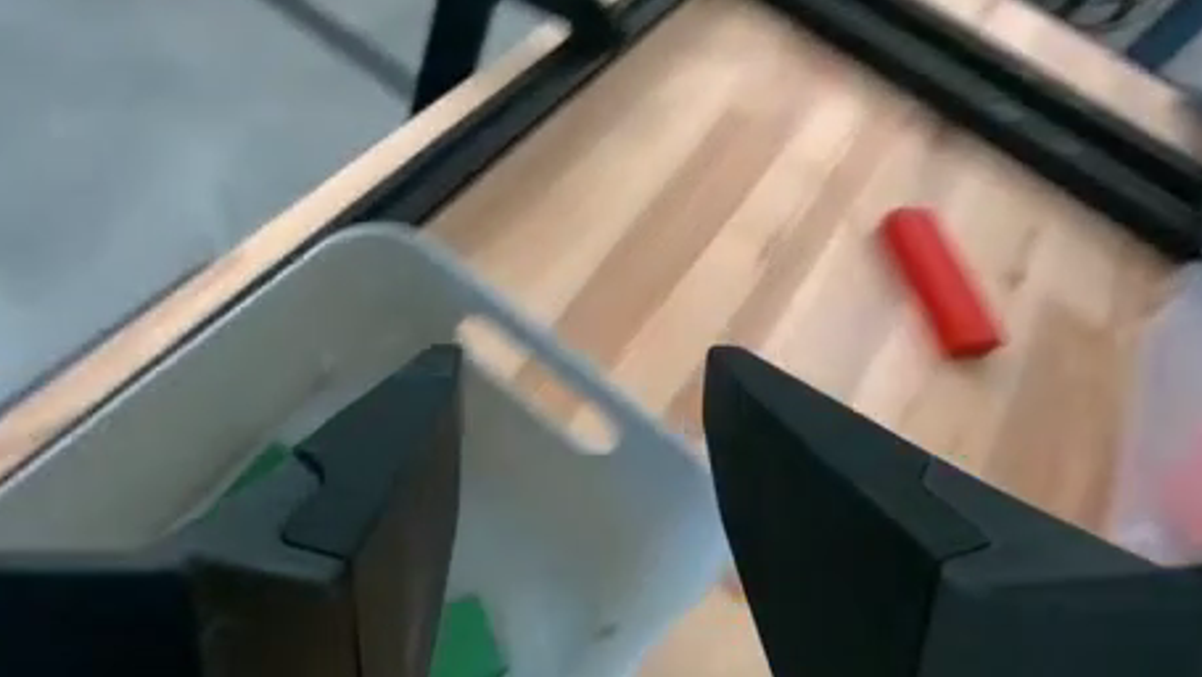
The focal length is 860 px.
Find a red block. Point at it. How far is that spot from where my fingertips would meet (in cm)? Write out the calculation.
Where the fingertips would meet: pixel (600, 390), depth ≈ 11.0 cm
Red block: pixel (965, 323), depth ≈ 37.8 cm
Forward = object depth − fingertip depth = 37.8 − 11.0 = 26.8 cm
Right of the fingertips ≈ 18.7 cm
Down from the fingertips ≈ 1.8 cm
Straight-line distance = √(forward² + right² + down²) = √(26.8² + 18.7² + 1.8²) = 32.7 cm
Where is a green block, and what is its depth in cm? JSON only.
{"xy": [471, 667], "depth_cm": 24.3}
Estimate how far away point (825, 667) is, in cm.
7.6
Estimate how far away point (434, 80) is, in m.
0.482
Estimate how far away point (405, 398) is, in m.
0.088
